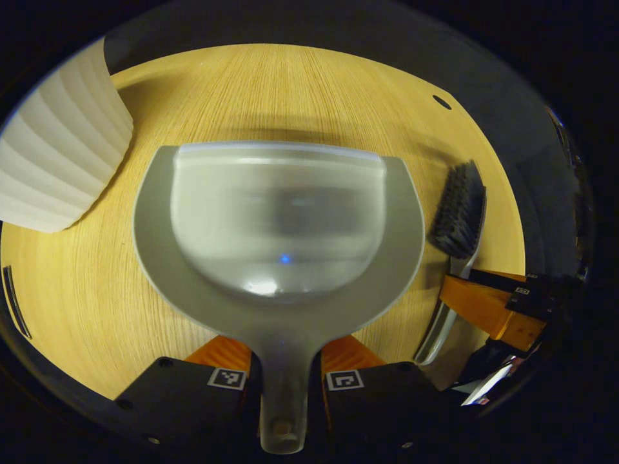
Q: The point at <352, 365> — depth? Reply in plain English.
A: Looks like 7.9 cm.
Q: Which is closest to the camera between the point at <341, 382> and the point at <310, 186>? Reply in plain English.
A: That's the point at <341, 382>.
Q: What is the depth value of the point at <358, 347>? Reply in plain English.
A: Close to 9.5 cm.
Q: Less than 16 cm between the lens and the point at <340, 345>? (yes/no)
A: Yes.
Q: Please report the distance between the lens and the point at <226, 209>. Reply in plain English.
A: It's about 14.6 cm away.
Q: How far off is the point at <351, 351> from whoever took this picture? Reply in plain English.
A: 9.1 cm.
